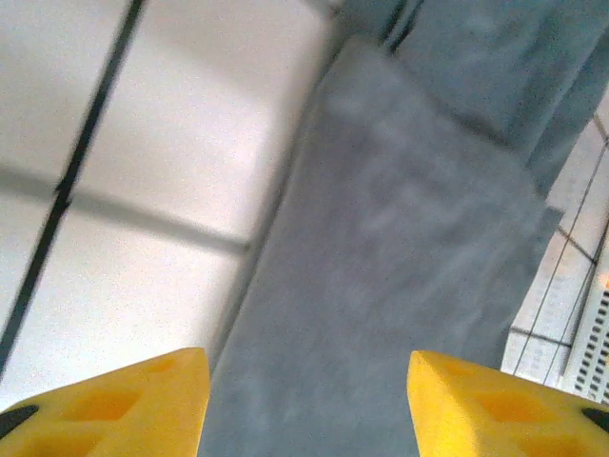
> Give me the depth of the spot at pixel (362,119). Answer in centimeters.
Maybe 16.4 centimeters.
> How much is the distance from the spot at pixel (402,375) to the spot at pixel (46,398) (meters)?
My estimate is 0.194 meters.
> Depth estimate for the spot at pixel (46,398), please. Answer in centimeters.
The camera is 6.7 centimeters from the spot at pixel (46,398).
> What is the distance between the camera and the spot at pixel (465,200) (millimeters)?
Estimated at 206 millimeters.
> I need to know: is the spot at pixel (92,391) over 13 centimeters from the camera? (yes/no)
no
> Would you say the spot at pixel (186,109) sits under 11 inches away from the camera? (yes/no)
yes
